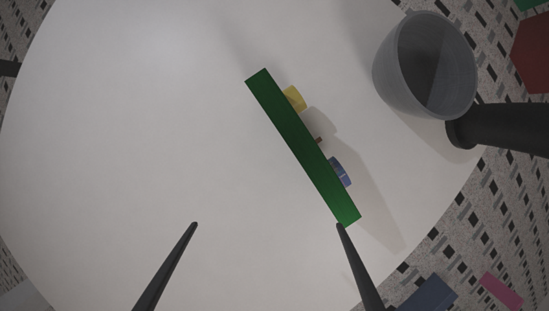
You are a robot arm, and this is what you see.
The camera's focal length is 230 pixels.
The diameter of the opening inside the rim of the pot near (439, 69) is 12.8 centimeters.
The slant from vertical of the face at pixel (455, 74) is 6 degrees.
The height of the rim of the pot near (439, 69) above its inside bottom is 9.8 centimeters.
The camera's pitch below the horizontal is 83 degrees.
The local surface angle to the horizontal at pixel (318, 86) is 0 degrees.
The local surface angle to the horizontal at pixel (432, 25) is 86 degrees.
